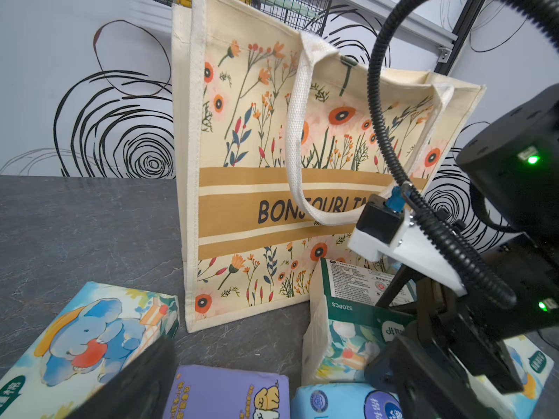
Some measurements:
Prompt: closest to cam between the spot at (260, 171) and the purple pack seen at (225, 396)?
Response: Should be the purple pack seen at (225, 396).

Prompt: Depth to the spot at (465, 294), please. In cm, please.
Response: About 17.2 cm from the camera.

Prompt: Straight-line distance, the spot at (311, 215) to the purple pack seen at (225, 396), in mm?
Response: Looks like 172 mm.

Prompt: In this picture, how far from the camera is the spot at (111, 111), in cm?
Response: About 47.6 cm from the camera.

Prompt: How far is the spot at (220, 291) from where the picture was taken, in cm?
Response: Maybe 29.5 cm.

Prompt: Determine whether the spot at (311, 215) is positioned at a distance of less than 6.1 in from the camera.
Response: no

